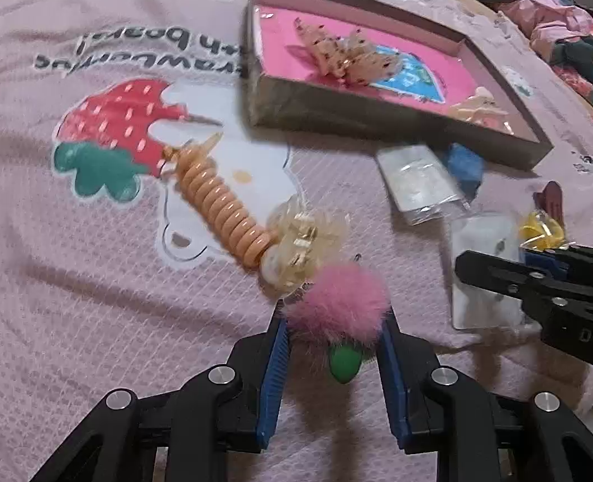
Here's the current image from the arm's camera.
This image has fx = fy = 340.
[request] Which one is closer up, the pink pompom at x=340, y=303 or the point at x=406, y=132?
[reply] the pink pompom at x=340, y=303
[request] farther from camera: the point at x=168, y=253 or the point at x=238, y=171?
[reply] the point at x=238, y=171
[request] camera to the point at x=257, y=426 distance pls
[reply] around 0.065 meters
